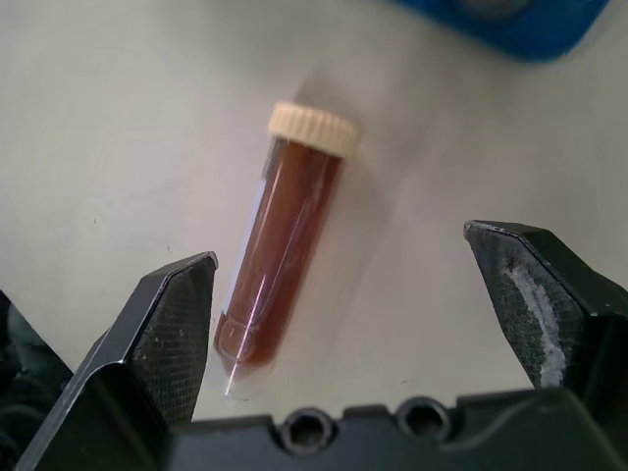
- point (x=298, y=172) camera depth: 14 centimetres
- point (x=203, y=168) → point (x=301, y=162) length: 6 centimetres
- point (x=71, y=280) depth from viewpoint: 20 centimetres
